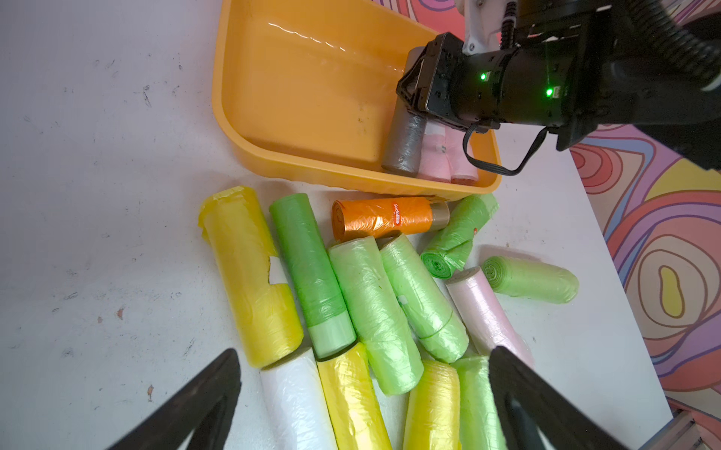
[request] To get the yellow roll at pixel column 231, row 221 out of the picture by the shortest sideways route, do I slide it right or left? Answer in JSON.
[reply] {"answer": "left"}
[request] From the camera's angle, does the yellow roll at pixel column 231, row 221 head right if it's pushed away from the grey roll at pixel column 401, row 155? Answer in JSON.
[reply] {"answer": "no"}
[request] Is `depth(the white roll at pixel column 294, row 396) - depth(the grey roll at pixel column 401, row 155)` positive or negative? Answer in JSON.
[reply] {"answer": "negative"}
